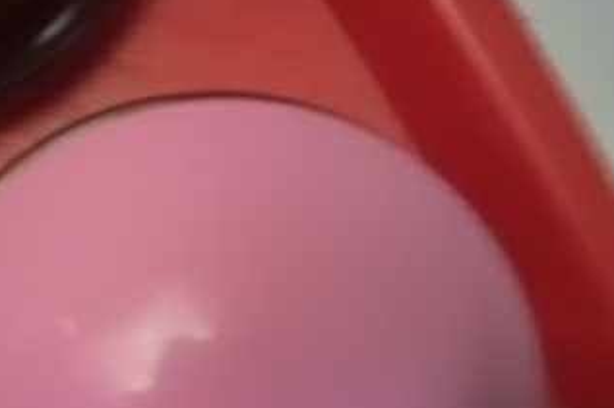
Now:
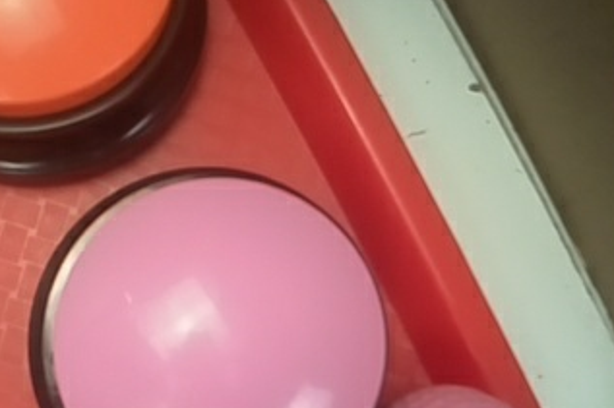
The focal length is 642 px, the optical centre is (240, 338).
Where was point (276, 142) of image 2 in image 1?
[299, 46]
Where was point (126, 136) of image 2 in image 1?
[36, 45]
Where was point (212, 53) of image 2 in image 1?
out of view
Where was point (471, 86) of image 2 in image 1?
out of view
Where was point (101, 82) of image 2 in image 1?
out of view
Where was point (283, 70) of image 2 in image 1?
out of view
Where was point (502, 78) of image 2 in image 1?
out of view
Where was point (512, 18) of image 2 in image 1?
out of view
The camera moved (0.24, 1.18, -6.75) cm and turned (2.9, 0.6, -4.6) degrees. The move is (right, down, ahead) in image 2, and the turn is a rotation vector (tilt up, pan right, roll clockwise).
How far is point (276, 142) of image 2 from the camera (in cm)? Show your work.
In image 1: (299, 46)
Lens distortion: small
Corrected for the turn = (299, 46) rotated by (-2.9, -0.6, 4.6) degrees = (312, 90)
Shift in y = 90 − 142 = -52 px
Pixels from centre = 90 − 338 = -248 px
Depth = (focal length × move down − pixels from centre × move ahead) ÷ shift = (642 × 1.18 − (-248) × (-6.75)) ÷ (-52) = (757.56 − 1674) ÷ (-52) = -916.44 ÷ (-52) = 17.6 cm
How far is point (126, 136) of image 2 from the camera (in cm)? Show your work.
In image 1: (36, 45)
Lens distortion: too large to triangulate
Estimated depth ≈ 15.5 cm
